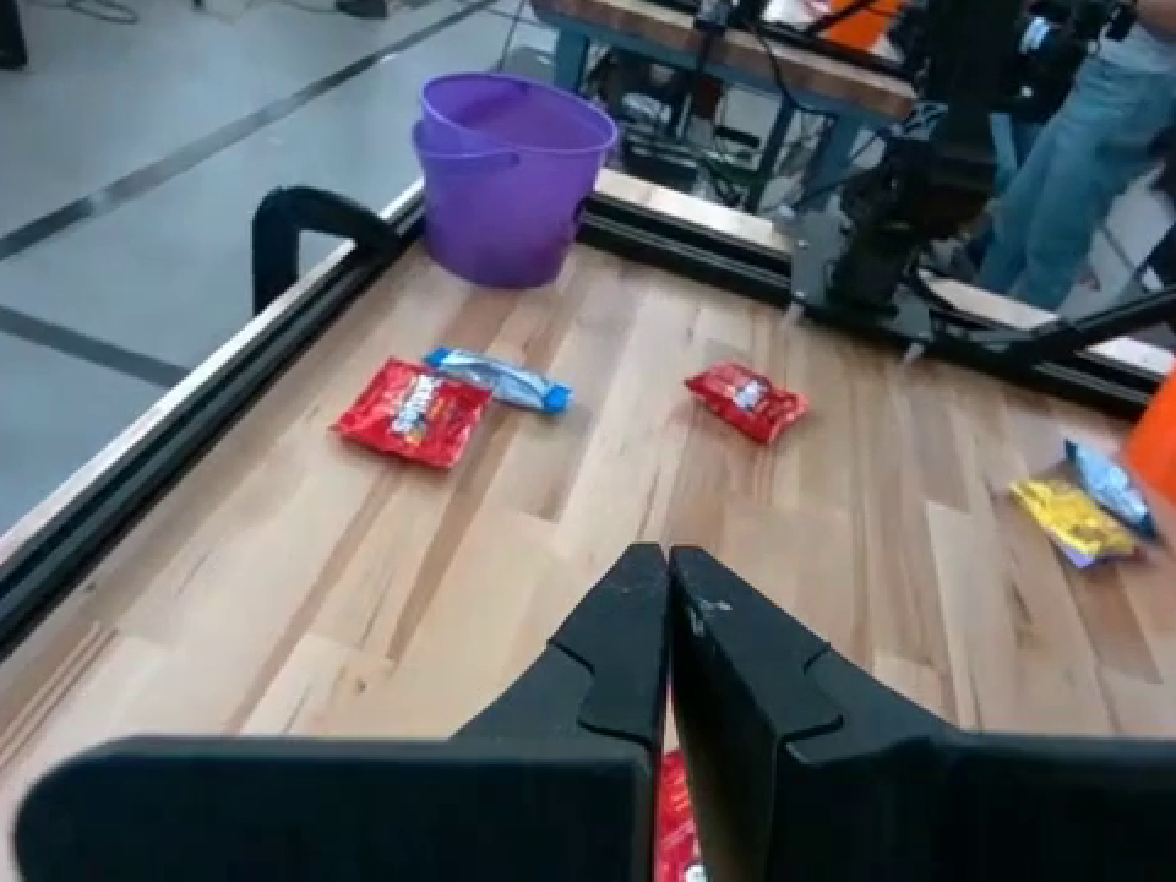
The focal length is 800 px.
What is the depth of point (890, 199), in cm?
60.6
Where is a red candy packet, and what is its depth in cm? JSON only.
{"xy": [412, 417], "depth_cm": 45.3}
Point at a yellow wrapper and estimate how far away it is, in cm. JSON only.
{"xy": [1089, 530], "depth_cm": 52.8}
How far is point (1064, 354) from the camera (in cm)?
66.1
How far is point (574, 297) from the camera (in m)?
0.620
